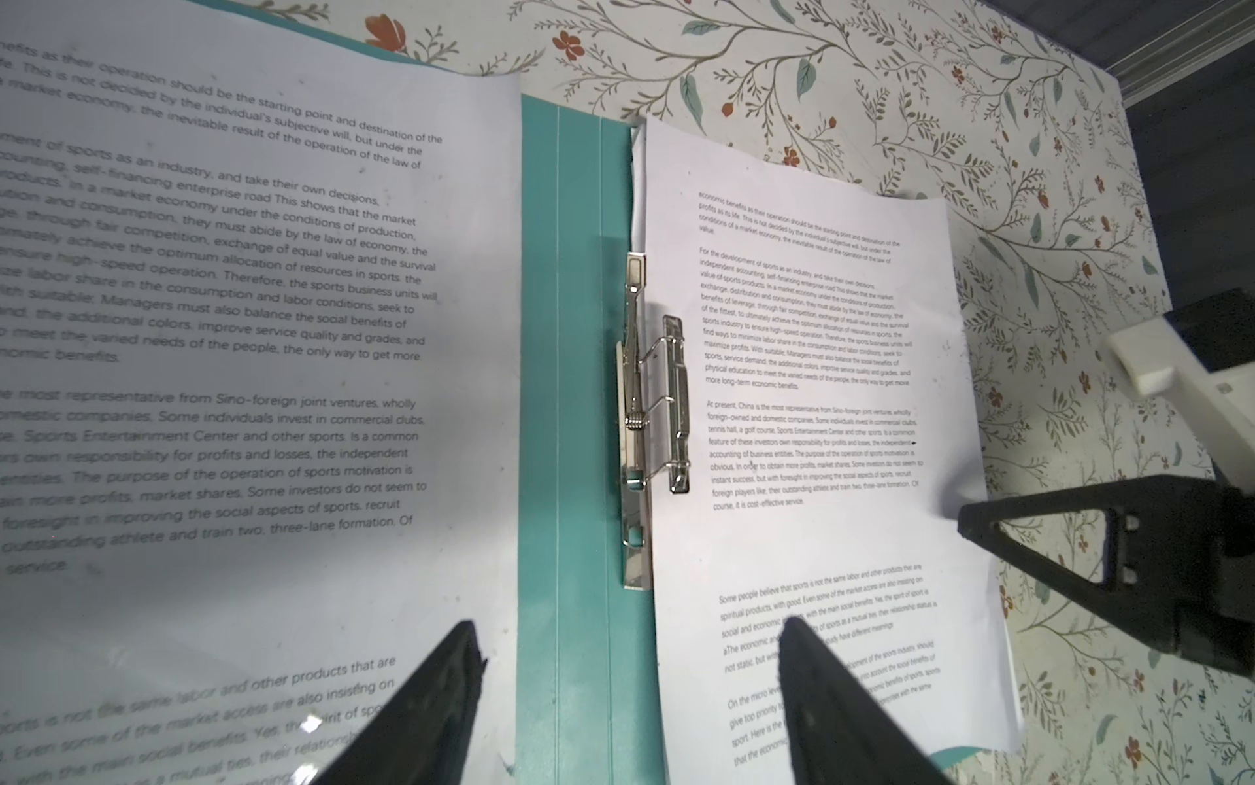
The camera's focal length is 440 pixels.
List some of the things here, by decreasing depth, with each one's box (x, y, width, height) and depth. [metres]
white printed paper: [644, 122, 376, 663]; 0.238 m
teal file folder: [190, 0, 475, 785]; 0.169 m
white printed paper: [0, 0, 521, 783]; 0.149 m

